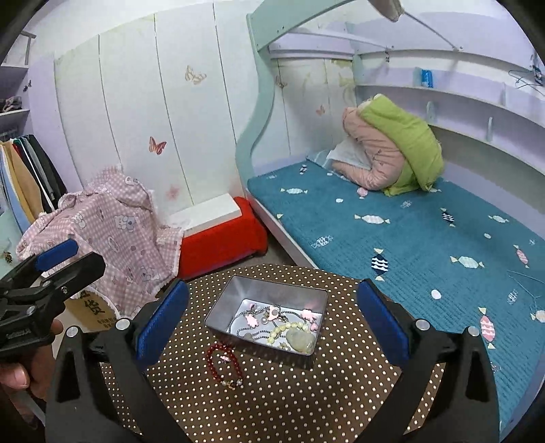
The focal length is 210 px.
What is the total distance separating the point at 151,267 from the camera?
3.222 feet

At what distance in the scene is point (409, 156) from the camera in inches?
35.53

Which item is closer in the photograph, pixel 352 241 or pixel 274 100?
pixel 352 241

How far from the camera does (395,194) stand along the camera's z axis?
104.3 centimetres

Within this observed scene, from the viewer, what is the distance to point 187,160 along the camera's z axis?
127.5 cm

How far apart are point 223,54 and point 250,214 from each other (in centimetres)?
109.1

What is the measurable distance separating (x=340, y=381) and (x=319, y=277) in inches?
7.47

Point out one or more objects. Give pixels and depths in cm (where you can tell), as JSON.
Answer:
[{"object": "blue cover", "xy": [409, 232], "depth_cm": 78.6}, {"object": "metal tin", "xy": [238, 296], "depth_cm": 32.1}, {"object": "round bench", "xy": [290, 402]}, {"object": "red box", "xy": [221, 242], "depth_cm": 124.9}, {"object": "pale green bead bracelet", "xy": [290, 329]}, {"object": "red bead bracelet", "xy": [222, 365]}]

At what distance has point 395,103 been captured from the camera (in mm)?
1199

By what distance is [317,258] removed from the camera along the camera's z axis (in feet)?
2.599

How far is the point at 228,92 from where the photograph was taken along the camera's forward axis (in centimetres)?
116.3

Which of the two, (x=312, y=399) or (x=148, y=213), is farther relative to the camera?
(x=148, y=213)

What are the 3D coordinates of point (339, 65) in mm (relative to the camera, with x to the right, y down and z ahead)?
(557, -1290, 1320)

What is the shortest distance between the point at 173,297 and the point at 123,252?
974 mm

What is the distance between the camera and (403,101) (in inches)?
44.24

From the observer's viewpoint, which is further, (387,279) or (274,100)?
(274,100)

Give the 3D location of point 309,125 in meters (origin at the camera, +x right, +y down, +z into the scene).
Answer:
(0.290, -0.747, 1.493)

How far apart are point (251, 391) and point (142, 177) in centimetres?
138.2
